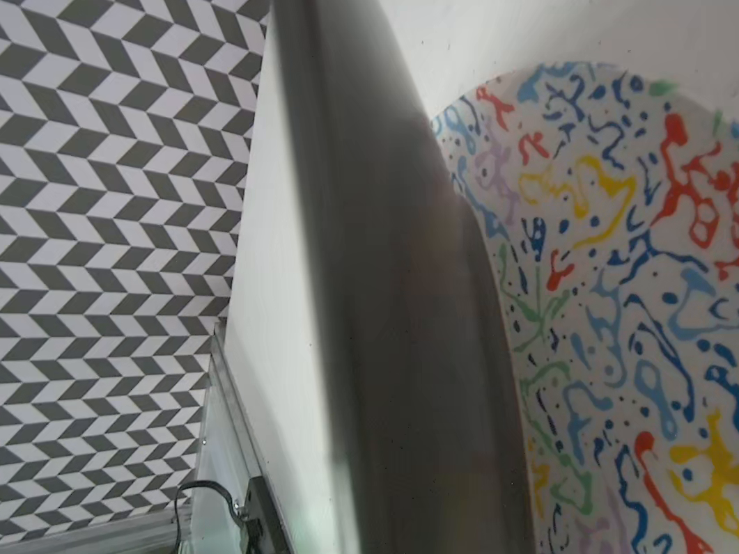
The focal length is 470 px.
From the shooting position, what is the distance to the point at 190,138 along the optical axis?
1.521ft

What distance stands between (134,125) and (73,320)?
190 mm

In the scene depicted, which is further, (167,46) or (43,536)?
(43,536)

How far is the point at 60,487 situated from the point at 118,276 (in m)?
0.266

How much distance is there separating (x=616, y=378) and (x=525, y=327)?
0.120ft

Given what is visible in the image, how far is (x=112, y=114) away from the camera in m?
0.437

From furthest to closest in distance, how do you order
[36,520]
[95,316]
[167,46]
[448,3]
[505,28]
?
1. [36,520]
2. [95,316]
3. [167,46]
4. [448,3]
5. [505,28]

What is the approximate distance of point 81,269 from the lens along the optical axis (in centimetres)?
48.8

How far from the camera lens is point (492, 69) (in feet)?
0.591

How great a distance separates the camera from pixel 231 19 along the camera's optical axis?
430mm

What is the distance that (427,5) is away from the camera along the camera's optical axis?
0.220 m

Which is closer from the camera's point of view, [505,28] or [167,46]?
[505,28]

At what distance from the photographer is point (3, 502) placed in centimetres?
57.9

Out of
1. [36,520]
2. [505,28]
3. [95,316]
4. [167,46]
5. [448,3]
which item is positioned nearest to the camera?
[505,28]

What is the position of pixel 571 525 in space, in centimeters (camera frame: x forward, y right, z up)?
(13.6, 6.5, -7.4)

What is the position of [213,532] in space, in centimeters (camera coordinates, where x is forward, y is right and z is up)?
(54.8, -16.6, -26.7)

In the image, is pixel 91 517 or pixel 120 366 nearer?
pixel 120 366

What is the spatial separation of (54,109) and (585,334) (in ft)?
1.443

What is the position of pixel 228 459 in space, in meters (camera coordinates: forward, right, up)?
(0.515, -0.140, -0.180)

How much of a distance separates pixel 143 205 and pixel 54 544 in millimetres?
420

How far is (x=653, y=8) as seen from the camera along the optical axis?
126mm

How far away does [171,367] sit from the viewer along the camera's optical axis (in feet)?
1.885
